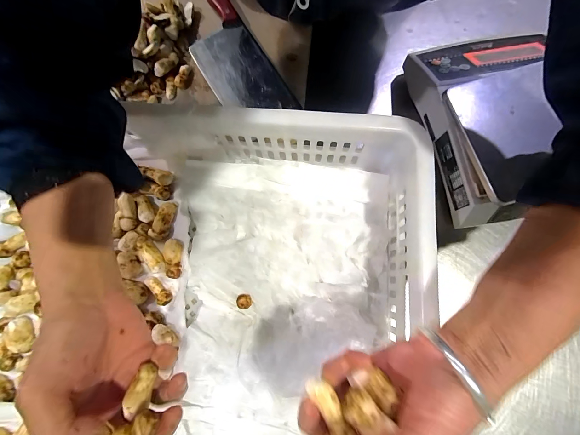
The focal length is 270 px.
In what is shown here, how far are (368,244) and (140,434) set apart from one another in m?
0.277

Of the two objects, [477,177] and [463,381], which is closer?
[463,381]

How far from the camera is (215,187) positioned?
13.69 inches

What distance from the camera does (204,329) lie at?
31.7 cm

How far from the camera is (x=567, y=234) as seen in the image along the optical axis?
6.74 inches

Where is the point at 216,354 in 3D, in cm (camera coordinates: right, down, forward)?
(-8.5, 15.9, 31.4)

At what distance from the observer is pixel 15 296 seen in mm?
315

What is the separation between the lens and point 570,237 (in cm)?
17.0

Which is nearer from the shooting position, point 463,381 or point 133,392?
point 463,381

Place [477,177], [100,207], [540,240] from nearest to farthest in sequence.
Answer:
1. [540,240]
2. [100,207]
3. [477,177]

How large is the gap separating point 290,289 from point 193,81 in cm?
34.3

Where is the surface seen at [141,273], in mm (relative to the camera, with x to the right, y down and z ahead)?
(-190, 72, 346)

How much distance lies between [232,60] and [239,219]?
258 millimetres

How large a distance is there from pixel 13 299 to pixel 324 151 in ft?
1.326

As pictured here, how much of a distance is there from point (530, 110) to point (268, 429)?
44.9cm

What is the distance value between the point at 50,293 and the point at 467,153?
1.300 ft

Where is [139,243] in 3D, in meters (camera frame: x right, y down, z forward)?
(-0.185, 0.032, 0.332)

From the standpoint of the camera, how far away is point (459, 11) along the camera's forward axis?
0.422 meters

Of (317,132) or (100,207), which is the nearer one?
(100,207)

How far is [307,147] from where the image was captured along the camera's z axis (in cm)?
33.3

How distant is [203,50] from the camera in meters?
0.421

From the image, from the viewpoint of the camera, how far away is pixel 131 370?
22.4 cm

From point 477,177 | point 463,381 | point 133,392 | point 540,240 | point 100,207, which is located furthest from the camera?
point 477,177
